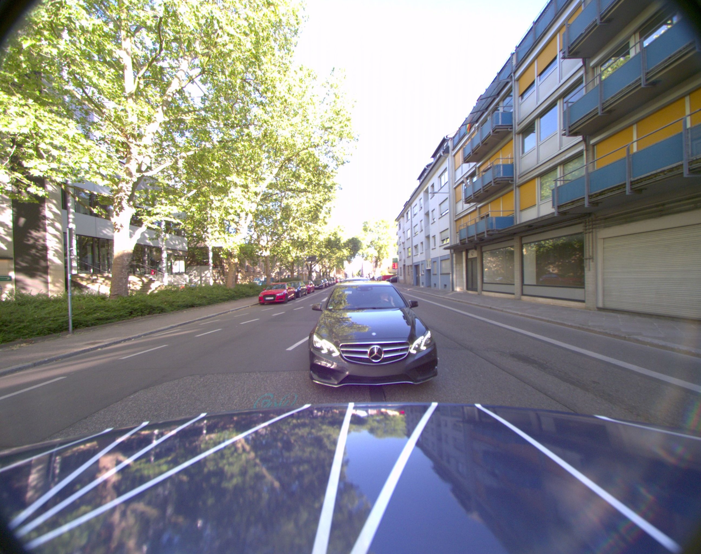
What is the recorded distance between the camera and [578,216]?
8723 mm

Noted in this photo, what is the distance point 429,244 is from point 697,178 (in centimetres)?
2492

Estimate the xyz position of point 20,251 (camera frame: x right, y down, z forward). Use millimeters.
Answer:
(-16642, -1435, 12345)

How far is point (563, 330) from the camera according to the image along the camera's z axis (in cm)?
746

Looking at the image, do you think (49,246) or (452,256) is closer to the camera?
(49,246)

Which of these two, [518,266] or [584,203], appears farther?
[518,266]

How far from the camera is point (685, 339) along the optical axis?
5.68 meters

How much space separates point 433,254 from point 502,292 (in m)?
12.7

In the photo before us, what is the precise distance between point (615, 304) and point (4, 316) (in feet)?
60.3

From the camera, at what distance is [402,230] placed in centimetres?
4442

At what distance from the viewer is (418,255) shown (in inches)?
1311

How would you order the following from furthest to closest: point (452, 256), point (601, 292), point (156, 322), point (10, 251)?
point (452, 256) > point (10, 251) > point (156, 322) > point (601, 292)

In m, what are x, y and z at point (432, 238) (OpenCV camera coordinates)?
(8.90, -4.56, 27.08)

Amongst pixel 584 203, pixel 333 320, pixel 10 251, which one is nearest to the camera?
pixel 333 320

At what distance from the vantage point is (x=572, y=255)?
16.7m

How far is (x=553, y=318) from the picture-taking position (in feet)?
28.7

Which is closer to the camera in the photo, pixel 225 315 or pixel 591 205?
pixel 591 205

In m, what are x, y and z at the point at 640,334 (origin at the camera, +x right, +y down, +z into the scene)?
(7.29, 1.38, 6.21)

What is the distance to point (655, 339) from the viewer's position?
5.78 metres

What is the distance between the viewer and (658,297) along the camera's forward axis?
281 inches

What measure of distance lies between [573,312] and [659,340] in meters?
4.21

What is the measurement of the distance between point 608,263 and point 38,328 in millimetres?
17879

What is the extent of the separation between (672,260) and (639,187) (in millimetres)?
2449
